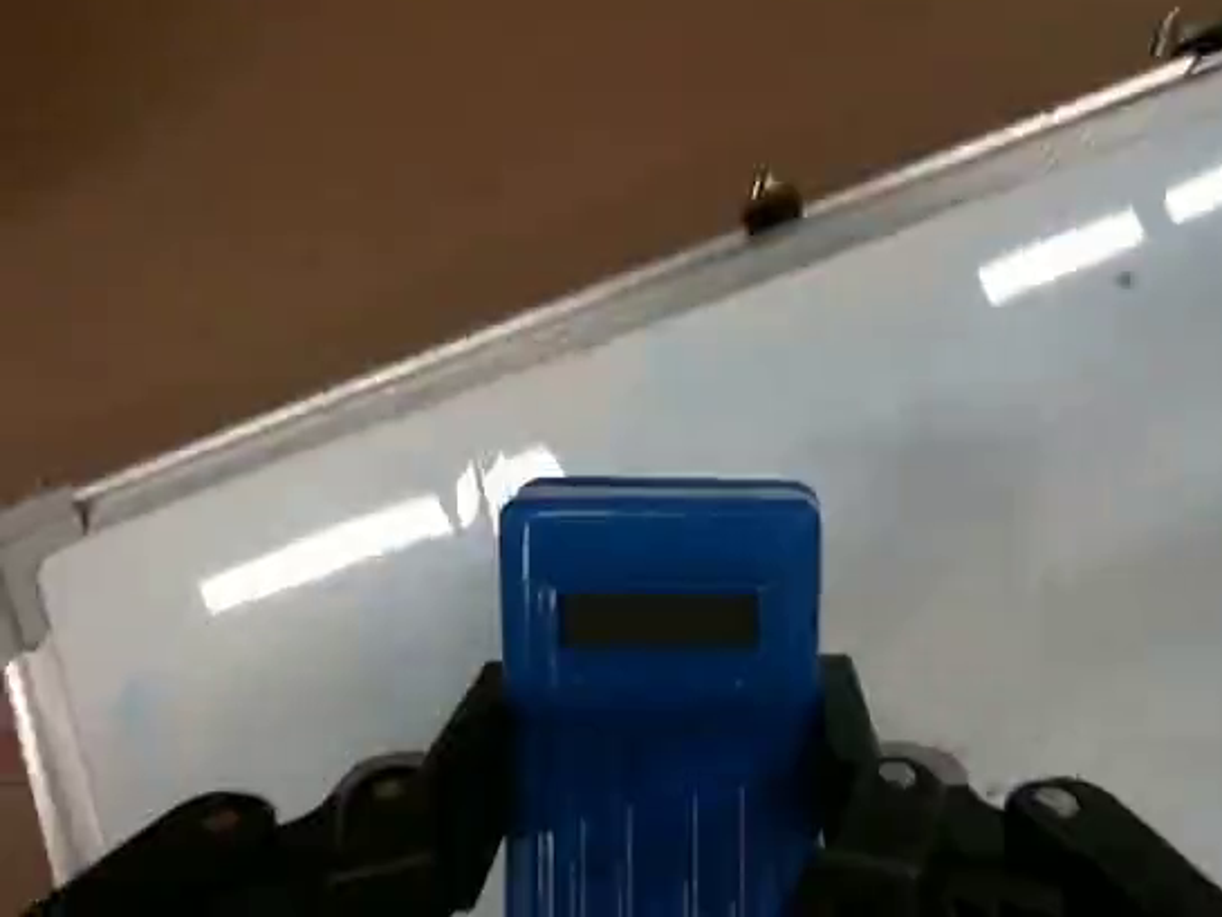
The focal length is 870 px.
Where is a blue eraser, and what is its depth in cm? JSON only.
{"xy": [658, 606], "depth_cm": 13.1}
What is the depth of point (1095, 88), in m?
0.232
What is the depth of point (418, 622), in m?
0.253
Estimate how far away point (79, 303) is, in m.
0.288
